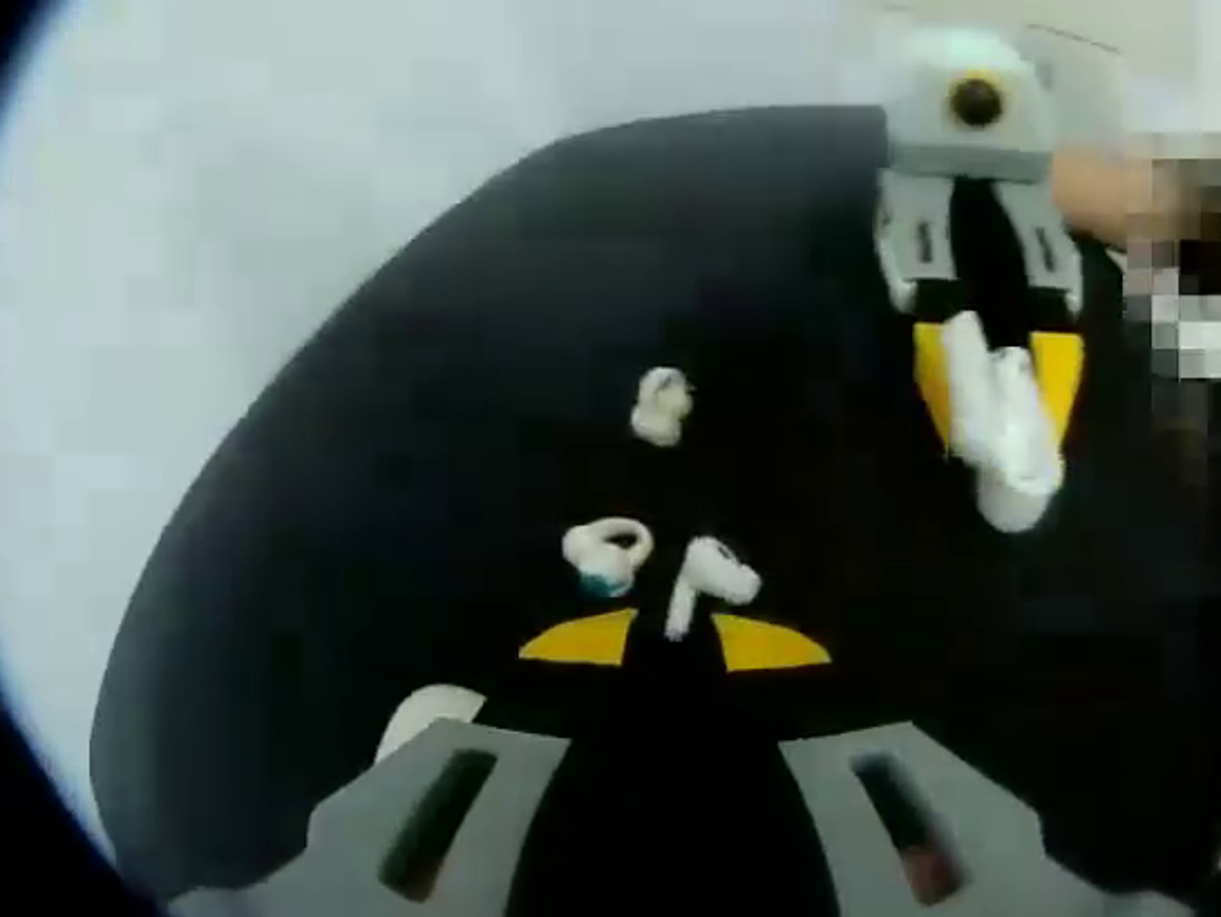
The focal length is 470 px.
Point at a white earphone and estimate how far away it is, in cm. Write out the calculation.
Position in the image: (604, 562)
Edge pixels: (566, 556), (647, 556)
Span in the image = 647 - 566 = 81 px
True span ~ 2.5 cm
Depth = focal length * true span / span in the image = 470 * 2.5 / 81 = 14.5 cm
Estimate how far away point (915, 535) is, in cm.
13.0
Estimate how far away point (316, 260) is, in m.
0.390
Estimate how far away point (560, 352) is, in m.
0.239
